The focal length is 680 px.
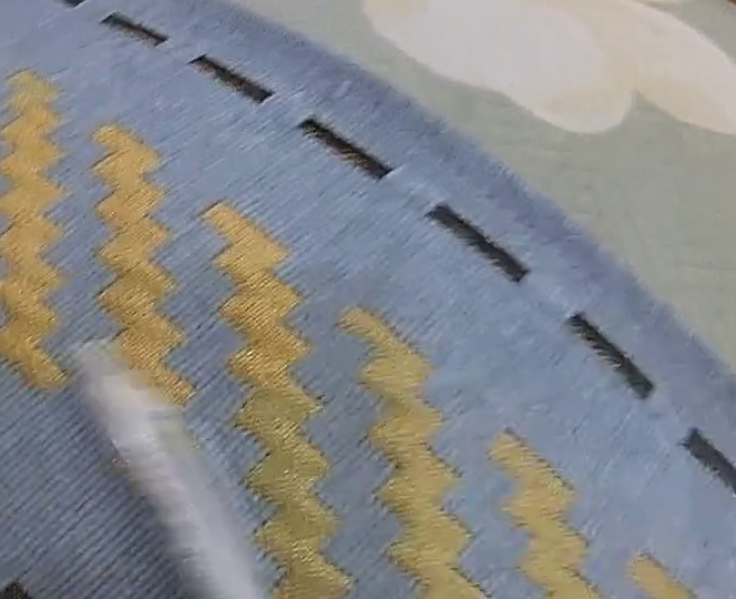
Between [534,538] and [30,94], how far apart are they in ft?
0.56

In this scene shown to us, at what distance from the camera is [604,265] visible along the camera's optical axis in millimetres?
170

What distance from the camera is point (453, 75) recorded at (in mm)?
200

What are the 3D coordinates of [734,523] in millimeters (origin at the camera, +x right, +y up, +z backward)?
(88, -47, -139)

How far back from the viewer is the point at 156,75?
7.12 inches

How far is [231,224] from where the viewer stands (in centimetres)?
15.6

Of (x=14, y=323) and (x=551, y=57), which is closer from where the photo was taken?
(x=14, y=323)

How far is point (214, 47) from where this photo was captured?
0.19 m

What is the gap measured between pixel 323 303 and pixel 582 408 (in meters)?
0.06

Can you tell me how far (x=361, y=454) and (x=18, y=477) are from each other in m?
0.07

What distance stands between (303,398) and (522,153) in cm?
9.8

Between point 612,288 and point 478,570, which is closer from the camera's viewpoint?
point 478,570

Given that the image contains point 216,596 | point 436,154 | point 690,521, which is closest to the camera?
point 216,596

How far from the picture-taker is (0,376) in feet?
0.42

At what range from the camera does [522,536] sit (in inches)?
5.07

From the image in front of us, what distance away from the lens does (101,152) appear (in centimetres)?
16.3

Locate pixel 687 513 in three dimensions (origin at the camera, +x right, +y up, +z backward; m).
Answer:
(0.074, -0.044, -0.138)

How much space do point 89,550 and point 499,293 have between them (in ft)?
0.34

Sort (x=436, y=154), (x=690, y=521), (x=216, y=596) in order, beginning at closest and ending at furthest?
(x=216, y=596) < (x=690, y=521) < (x=436, y=154)

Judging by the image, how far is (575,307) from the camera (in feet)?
0.53

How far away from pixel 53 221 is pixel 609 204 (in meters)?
0.14

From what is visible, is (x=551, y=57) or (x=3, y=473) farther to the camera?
(x=551, y=57)

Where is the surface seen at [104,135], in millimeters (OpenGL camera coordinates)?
(-66, 45, -166)
